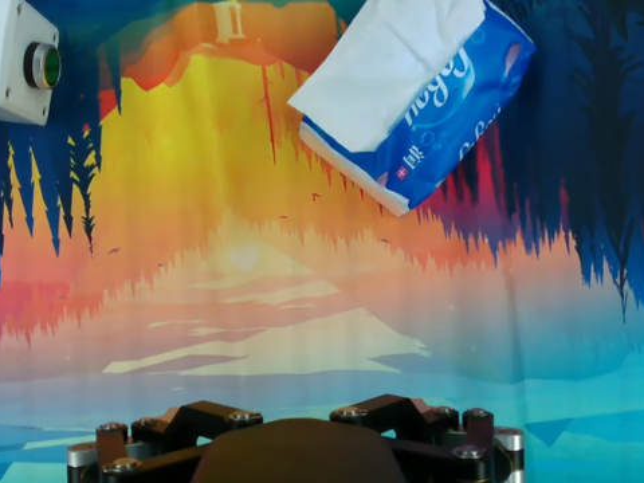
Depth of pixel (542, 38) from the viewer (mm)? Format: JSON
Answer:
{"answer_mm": 450}
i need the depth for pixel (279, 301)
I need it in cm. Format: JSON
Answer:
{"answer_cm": 44.3}
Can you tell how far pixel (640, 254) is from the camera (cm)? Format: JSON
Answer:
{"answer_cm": 45.6}
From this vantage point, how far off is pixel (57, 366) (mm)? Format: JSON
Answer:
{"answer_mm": 434}
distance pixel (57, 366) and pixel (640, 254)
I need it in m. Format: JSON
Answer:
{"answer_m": 0.435}
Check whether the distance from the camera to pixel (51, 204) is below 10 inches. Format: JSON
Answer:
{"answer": false}
